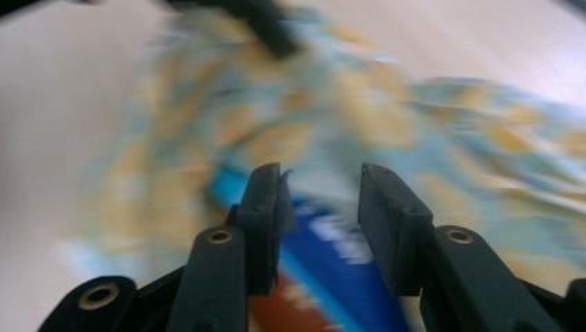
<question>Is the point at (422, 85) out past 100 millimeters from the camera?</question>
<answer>yes</answer>
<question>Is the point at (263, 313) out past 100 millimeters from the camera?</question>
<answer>yes</answer>
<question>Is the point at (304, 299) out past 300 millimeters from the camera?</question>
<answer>no</answer>
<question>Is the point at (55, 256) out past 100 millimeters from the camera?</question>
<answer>yes</answer>
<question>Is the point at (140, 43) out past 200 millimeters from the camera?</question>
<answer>yes</answer>
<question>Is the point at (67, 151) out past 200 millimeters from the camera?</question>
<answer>yes</answer>
